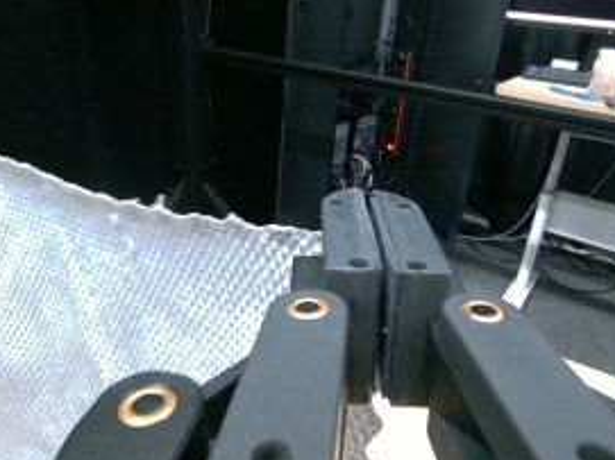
(1) which of the fabric located at (60, 307) and the spot at pixel (373, 28) does the camera see from farther away
Answer in a sentence.
Solution: Out of the fabric located at (60, 307) and the spot at pixel (373, 28), the one further from the camera is the spot at pixel (373, 28).
(2) Is it the case that the spot at pixel (445, 214) lies farther from the camera than the spot at pixel (393, 234)?
Solution: Yes
(3) What margin of depth does the spot at pixel (207, 109) have over the spot at pixel (7, 184)? A rough figure will do. Answer in a sentence.
Solution: The spot at pixel (207, 109) sits deeper in the scene than the spot at pixel (7, 184), by 140 cm.
